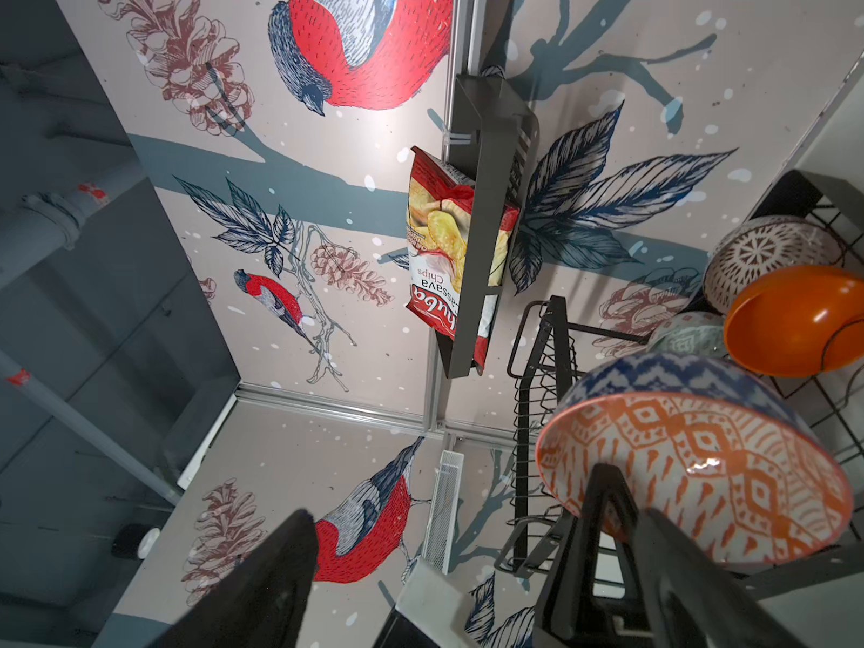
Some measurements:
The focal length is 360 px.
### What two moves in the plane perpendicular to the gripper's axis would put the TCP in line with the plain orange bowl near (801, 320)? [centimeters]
Aligning the claw with the plain orange bowl near (801, 320) in the gripper frame takes 30.5 cm to the right and 6.5 cm down.

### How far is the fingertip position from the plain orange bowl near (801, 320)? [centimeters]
The separation between the fingertips and the plain orange bowl near (801, 320) measures 39.1 cm.

